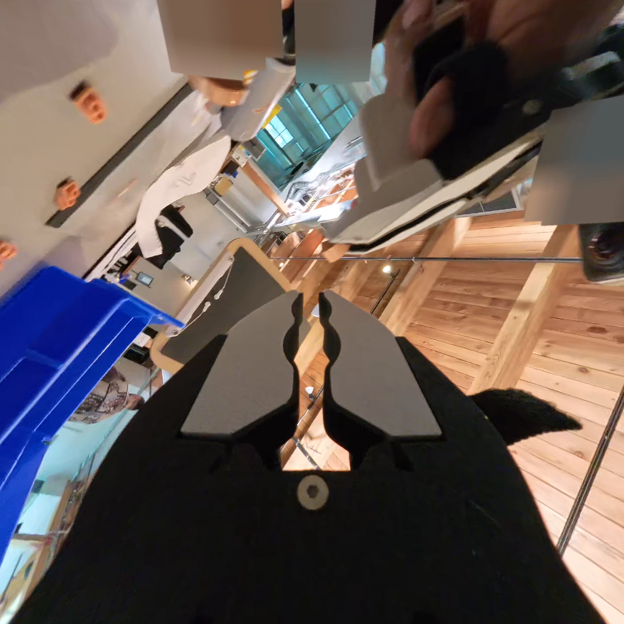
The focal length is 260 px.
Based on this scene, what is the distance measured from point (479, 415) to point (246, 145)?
4527 mm

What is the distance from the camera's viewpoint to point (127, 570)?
0.040 metres

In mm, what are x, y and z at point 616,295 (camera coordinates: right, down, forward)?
(2397, -132, 2064)

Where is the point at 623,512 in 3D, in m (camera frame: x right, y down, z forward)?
(1.799, 1.154, 1.510)

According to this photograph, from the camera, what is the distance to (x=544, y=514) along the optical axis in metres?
1.704

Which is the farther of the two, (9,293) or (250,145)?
(250,145)

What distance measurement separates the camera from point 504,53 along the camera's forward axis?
100 mm

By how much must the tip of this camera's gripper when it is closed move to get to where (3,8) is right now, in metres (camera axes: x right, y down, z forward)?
(-0.061, -0.051, -0.092)

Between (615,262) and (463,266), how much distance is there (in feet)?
11.825

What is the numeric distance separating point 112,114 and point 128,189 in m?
0.117

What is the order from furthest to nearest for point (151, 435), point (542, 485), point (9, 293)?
point (542, 485)
point (9, 293)
point (151, 435)

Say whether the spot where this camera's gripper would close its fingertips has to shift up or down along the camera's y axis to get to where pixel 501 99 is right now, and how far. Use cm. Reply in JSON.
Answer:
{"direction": "up", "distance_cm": 7.5}

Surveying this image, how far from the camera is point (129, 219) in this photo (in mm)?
339

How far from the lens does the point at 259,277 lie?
2.160ft

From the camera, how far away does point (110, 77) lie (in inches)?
3.78

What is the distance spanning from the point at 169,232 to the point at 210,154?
2.479 m

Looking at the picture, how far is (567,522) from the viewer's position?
5.241ft

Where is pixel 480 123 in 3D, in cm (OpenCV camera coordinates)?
(6.9, -7.7, 10.7)

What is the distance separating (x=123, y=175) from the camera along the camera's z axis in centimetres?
17.6

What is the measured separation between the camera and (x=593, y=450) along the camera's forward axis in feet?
5.600

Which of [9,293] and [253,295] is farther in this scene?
[253,295]

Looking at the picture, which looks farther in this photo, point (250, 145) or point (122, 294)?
point (250, 145)

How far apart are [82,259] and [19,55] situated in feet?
0.936

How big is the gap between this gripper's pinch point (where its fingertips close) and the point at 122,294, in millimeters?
158

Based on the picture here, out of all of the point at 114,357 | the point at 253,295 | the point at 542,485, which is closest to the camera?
the point at 114,357

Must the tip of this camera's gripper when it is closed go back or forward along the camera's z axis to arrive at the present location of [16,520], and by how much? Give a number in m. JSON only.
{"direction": "forward", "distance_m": 0.085}

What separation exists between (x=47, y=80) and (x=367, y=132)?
0.115 metres
